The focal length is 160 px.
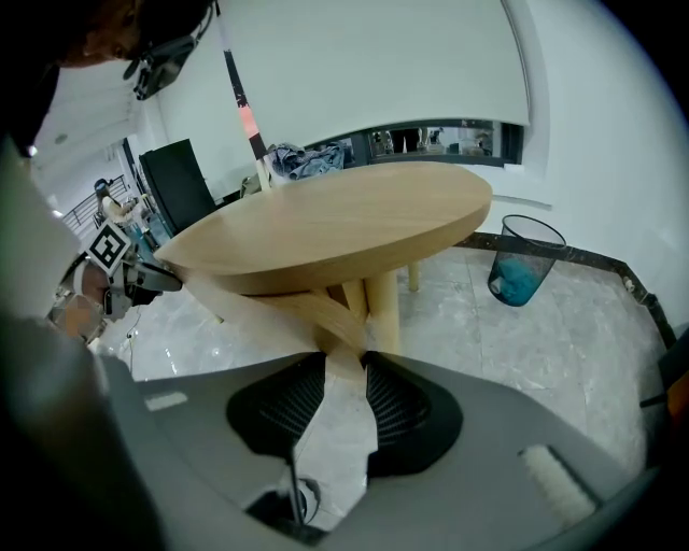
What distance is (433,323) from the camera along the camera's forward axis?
47.1cm

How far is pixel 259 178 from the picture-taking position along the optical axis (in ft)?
3.05

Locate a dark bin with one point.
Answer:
[520, 260]

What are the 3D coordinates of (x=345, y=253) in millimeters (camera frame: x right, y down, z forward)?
(-1, -7, 64)

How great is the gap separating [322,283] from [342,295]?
51mm

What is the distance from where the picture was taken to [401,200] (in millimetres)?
115

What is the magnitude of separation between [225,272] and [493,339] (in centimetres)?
61.7

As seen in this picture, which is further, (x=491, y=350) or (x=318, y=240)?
(x=491, y=350)

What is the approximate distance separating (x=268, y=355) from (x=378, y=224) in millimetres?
608

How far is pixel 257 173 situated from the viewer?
995mm

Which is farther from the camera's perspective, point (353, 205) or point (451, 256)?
point (451, 256)

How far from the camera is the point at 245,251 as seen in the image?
0.312ft

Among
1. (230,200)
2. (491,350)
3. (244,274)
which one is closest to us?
(244,274)

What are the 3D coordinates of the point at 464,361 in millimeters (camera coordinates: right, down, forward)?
(319, 245, 355)

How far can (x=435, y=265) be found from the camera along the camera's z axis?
2.220 feet

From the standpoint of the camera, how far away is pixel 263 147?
1.02 m

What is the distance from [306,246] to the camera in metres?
0.07

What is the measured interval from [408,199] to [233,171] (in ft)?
5.96
